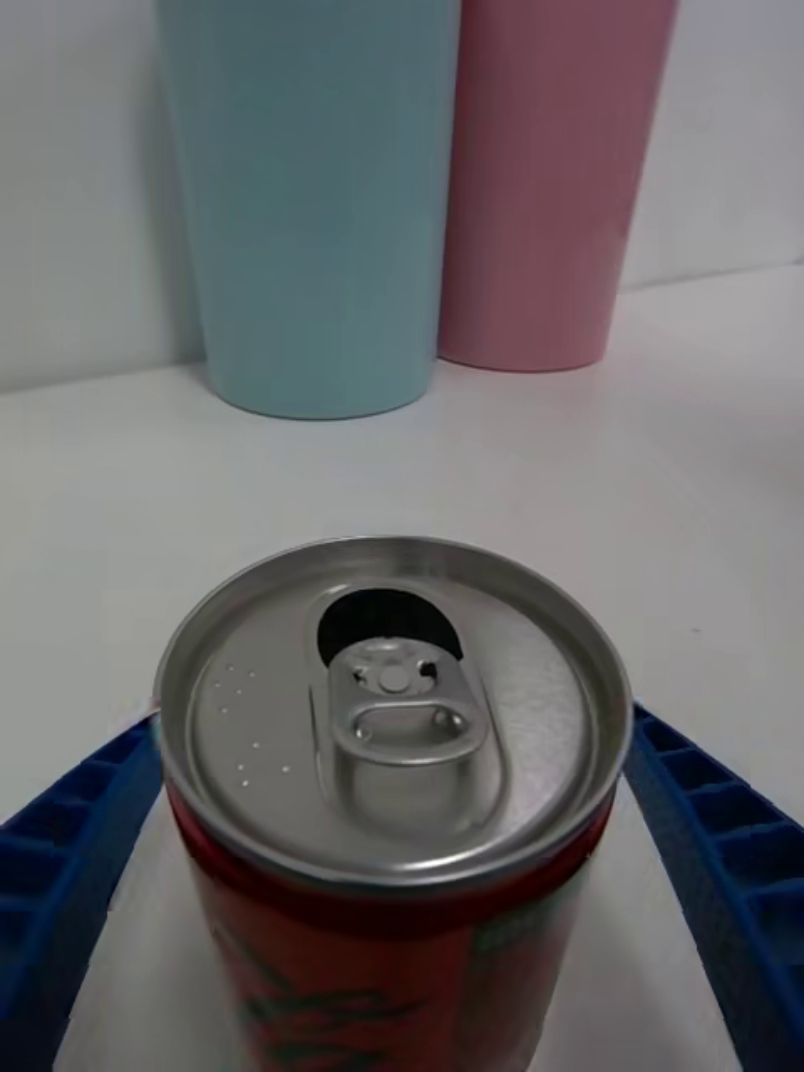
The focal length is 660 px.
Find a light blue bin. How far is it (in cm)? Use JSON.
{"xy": [312, 201], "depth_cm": 32.8}
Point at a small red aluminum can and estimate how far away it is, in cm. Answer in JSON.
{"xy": [392, 754], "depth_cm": 6.8}
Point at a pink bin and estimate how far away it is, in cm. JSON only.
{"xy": [546, 185], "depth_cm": 40.3}
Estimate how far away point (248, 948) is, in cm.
6.8
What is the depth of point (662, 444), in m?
0.372
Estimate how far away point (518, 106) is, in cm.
38.1
